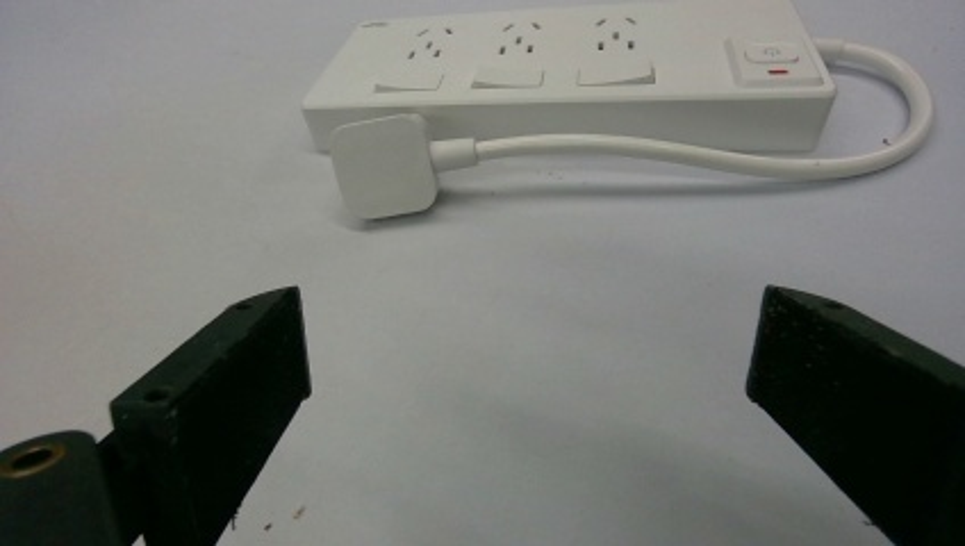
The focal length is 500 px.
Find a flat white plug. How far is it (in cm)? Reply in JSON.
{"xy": [383, 167], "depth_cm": 18.2}
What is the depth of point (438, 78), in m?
0.215
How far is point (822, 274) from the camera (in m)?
0.153
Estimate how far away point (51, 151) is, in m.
0.273
